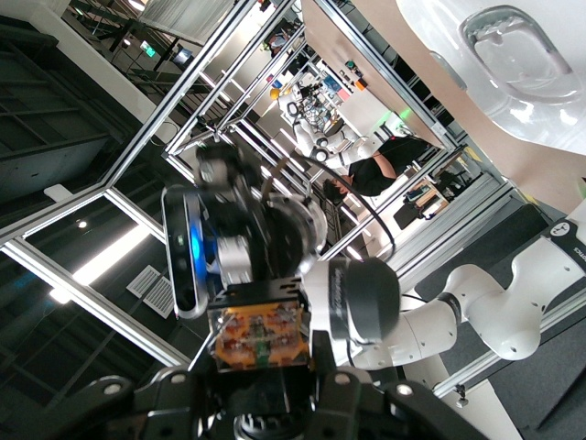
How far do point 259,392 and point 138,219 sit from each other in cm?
150.3

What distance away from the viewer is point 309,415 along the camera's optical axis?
14.1 centimetres

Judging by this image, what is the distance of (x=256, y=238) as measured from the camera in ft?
0.737

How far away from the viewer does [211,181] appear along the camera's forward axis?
0.226 meters

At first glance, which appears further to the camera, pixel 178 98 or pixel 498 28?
pixel 178 98

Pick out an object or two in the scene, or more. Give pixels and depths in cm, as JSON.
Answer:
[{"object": "switch", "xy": [256, 335], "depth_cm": 14.0}]

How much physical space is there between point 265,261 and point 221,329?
0.087 m

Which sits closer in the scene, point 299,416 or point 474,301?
point 299,416

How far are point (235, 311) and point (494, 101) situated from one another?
38.7 cm

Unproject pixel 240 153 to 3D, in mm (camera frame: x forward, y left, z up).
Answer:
(237, 37, 45)

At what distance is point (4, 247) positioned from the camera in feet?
3.209

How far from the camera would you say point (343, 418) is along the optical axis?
9.1 cm

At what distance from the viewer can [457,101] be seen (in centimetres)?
111.3

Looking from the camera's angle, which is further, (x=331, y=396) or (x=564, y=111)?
(x=564, y=111)

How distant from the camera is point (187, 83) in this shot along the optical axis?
4.446ft

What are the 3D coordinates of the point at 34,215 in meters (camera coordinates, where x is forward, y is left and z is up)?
(1.082, 0.805, 0.018)

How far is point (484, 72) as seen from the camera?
356mm

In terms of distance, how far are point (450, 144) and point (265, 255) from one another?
2.143m
